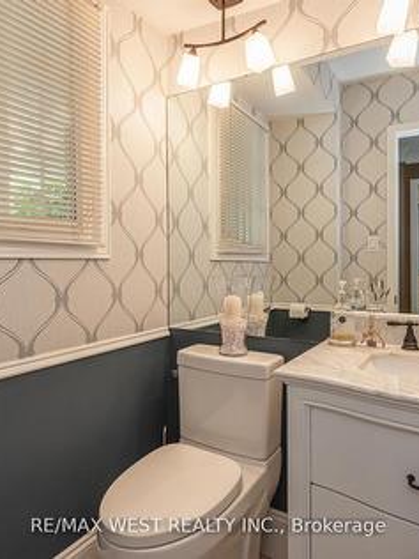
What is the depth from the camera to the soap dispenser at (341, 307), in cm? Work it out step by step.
Opposite edges: (343, 279), (343, 345)
Real size across the line of sight ≈ 25.9 cm
Size in pixels = 345 − 279 = 66 px
Focal length ≈ 420 px
Depth = focal length × real size ÷ size in pixels = 420 × 25.9 ÷ 66 = 164.8 cm
